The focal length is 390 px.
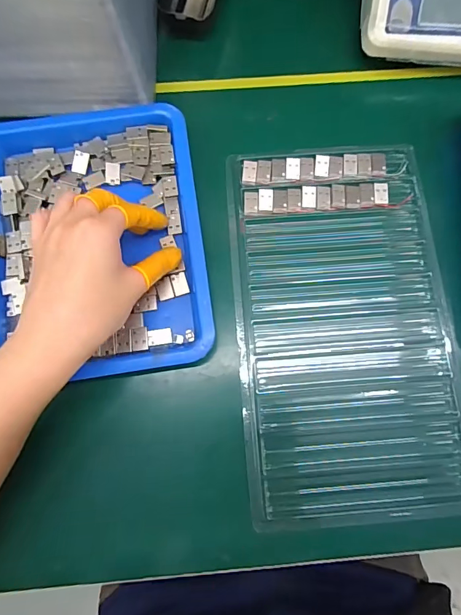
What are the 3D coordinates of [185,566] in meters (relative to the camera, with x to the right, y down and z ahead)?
(-0.031, 0.183, 0.286)

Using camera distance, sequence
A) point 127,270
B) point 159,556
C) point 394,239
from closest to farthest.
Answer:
point 127,270 → point 159,556 → point 394,239

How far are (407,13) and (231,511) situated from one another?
1.380 ft

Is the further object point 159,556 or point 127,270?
point 159,556

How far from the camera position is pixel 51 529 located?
288mm

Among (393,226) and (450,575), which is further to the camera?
(450,575)

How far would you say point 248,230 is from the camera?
32.2 centimetres

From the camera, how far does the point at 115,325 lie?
0.839ft

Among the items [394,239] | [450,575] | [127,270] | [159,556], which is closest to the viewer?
[127,270]

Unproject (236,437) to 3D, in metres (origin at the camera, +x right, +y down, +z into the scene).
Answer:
(0.005, 0.097, 0.299)

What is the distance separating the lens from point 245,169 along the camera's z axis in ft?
1.077

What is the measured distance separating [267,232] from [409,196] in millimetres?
124

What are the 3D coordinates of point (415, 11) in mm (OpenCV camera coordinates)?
(154, -246, 314)

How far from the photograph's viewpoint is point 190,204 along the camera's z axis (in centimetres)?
31.0

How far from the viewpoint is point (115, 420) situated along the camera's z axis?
0.306 metres

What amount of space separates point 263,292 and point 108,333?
125 millimetres

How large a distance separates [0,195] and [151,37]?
18.4cm

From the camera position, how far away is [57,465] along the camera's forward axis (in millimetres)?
297

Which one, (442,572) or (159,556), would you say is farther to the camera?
(442,572)

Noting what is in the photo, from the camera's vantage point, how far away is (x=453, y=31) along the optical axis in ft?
1.046

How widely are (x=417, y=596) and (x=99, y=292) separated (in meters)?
0.464

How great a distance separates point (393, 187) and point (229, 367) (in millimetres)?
203

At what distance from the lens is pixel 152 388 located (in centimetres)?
30.8
